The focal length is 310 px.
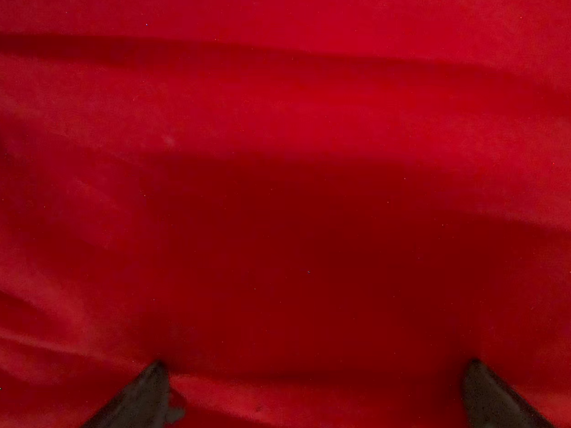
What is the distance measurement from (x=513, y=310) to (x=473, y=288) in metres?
0.013

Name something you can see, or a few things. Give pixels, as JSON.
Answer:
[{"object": "red cloth", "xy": [302, 99]}]

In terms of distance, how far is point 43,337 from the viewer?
0.335 ft

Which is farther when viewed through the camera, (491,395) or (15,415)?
(15,415)

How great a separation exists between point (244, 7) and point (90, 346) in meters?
0.101

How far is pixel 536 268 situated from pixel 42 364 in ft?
0.507

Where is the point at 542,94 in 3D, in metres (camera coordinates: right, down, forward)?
(0.062, -0.027, 0.068)

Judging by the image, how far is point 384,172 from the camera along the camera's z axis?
78mm

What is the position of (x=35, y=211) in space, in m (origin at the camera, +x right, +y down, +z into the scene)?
(-0.072, -0.001, 0.096)

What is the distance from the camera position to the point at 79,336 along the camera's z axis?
0.101 meters

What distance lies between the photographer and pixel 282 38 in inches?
2.80

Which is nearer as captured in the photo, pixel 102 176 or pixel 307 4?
pixel 307 4

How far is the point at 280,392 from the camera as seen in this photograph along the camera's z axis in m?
0.101

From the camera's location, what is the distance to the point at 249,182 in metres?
0.085

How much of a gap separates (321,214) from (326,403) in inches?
2.27

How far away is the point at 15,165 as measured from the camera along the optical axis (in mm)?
91

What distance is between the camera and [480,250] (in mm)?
83
